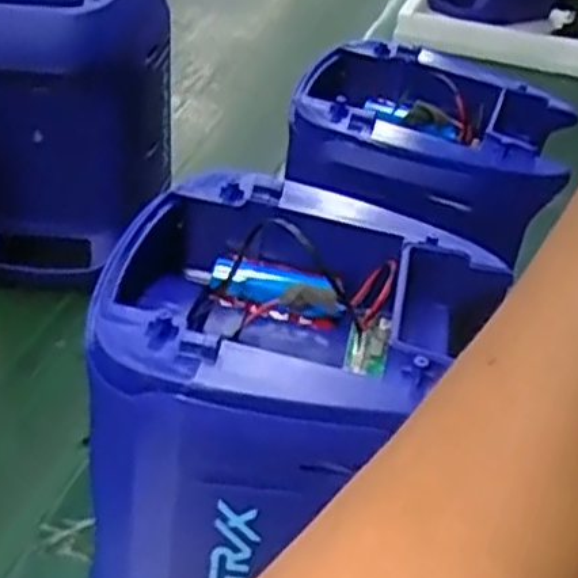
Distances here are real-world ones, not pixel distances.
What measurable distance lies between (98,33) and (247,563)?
0.427 m

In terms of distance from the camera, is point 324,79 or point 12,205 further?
point 12,205

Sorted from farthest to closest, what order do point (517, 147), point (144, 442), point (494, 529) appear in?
1. point (517, 147)
2. point (144, 442)
3. point (494, 529)

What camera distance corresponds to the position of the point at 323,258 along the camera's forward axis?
1.490ft

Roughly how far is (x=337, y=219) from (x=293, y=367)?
124 mm

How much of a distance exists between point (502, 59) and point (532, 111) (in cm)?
77.9

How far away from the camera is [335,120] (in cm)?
52.9

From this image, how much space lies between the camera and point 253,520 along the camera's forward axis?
0.354m

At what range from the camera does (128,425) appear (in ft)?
1.129

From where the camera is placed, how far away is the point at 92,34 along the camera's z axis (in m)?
0.648

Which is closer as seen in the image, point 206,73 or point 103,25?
point 103,25

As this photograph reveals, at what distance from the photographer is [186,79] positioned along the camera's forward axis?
1190 mm

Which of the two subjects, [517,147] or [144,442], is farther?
[517,147]

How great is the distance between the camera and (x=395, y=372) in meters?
0.351

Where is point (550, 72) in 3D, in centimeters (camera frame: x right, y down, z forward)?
(38.2, -31.7, 127.9)

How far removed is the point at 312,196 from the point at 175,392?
161 millimetres

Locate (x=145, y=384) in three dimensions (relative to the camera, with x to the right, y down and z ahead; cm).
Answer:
(-5.2, 3.5, 33.2)

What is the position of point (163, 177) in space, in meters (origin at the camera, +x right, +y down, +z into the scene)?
(-0.110, -0.098, 0.782)

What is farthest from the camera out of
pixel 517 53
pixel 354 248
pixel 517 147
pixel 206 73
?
pixel 517 53

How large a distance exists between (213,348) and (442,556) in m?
0.203

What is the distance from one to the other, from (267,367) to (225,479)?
0.045 m

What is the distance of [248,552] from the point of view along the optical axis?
365mm

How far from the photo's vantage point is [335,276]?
456 millimetres
